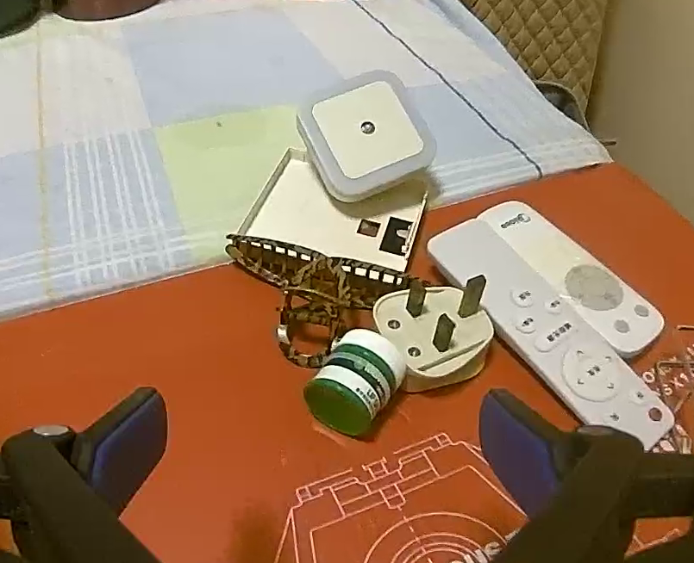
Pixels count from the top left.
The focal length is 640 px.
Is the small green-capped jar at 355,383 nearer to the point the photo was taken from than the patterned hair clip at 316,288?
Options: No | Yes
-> Yes
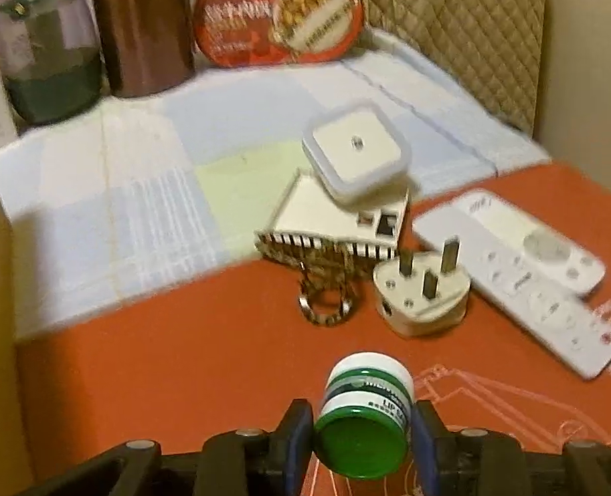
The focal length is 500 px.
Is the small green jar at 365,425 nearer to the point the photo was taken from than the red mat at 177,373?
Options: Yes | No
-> Yes
